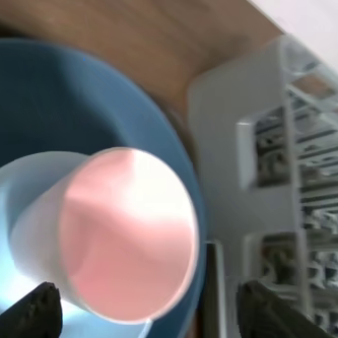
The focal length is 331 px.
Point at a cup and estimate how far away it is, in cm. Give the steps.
Position in the image: (125, 238)
Endpoints: (72, 301), (163, 162)
Apparent size = √((163 − 72)² + (301 − 162)²) = 166 px
Physical size ≈ 7.4 cm
Distance = focal length × physical size / apparent size = 331 × 7.4 / 166 = 14.8 cm
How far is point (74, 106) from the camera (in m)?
0.214
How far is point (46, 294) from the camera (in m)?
0.085
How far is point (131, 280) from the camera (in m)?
0.147
